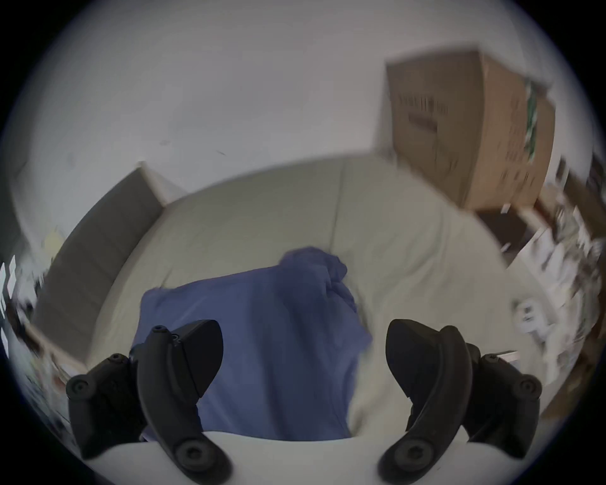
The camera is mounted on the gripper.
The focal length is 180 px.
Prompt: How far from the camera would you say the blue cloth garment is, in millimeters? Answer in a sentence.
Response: I'd estimate 263 mm.

